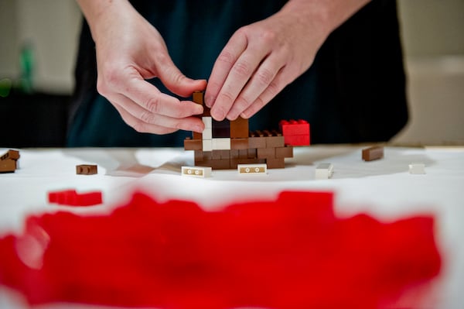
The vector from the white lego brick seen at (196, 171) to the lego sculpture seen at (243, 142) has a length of six centimetres.
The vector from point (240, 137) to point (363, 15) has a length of twenty-seven centimetres.
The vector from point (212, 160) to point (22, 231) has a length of twenty-two centimetres.
